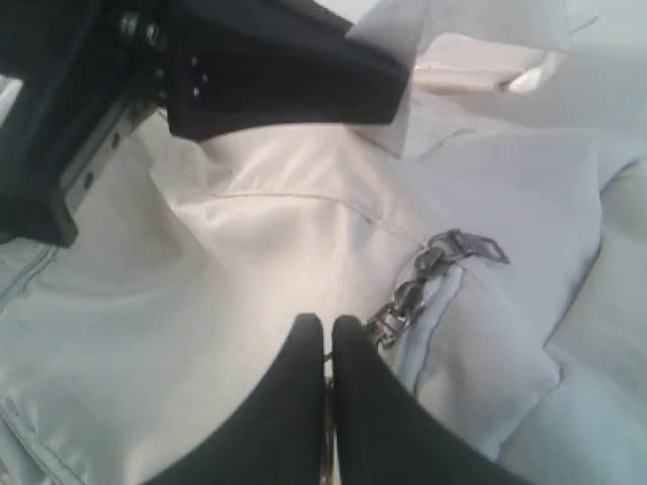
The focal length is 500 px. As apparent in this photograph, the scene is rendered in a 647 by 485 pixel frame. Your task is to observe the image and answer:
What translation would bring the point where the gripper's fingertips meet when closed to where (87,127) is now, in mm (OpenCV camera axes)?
(-63, -58, 11)

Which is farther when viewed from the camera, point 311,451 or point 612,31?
point 612,31

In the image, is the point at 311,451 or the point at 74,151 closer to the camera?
the point at 311,451

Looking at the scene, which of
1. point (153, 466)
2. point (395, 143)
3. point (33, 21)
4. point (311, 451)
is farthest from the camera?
point (153, 466)

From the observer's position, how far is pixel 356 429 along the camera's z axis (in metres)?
0.07

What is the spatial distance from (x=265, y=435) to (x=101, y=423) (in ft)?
0.98

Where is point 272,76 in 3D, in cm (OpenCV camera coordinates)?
(-1.5, -4.5, 15.4)

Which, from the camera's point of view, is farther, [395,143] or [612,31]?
[612,31]

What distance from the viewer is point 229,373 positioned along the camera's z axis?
0.32 meters

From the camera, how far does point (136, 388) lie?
1.078 feet

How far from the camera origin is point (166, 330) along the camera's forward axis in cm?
34.5

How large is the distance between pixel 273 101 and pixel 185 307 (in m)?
0.23

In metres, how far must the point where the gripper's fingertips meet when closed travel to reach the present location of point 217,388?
0.22

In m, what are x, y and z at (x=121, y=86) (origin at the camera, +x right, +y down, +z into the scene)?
(-0.057, -0.039, 0.142)

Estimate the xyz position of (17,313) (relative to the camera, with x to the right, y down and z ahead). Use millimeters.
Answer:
(-225, 67, 371)

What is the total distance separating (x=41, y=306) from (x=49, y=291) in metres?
0.01

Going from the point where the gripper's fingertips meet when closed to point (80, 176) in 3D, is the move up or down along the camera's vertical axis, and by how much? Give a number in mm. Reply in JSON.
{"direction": "up", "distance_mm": 46}

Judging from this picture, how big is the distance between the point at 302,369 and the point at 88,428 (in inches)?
11.34

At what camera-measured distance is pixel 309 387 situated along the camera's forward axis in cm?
8.6

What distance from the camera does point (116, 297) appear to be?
366 mm

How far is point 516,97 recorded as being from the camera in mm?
357

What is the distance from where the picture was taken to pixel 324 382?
0.327 ft

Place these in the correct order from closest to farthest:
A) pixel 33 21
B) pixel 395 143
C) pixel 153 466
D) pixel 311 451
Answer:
pixel 311 451, pixel 33 21, pixel 395 143, pixel 153 466

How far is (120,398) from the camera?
32.7cm

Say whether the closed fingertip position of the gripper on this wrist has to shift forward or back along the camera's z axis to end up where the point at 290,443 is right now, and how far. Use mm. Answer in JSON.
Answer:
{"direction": "back", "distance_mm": 51}

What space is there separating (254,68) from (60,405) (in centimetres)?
28.5

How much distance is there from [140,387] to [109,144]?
23.5cm
